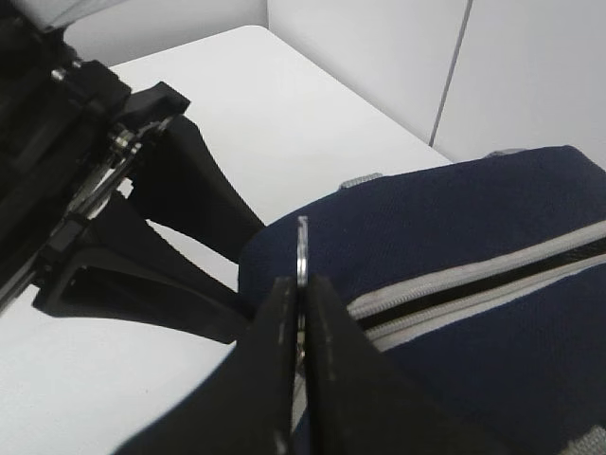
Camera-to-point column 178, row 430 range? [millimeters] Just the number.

60

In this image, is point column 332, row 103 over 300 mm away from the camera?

Yes.

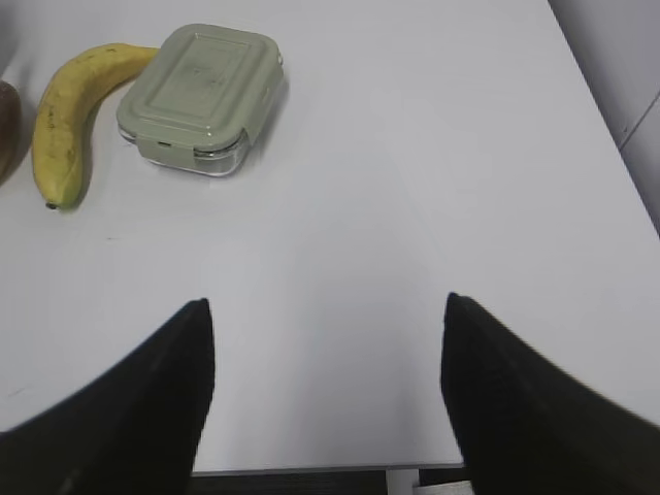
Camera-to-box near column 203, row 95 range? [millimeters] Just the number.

412

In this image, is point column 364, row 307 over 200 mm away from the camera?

Yes.

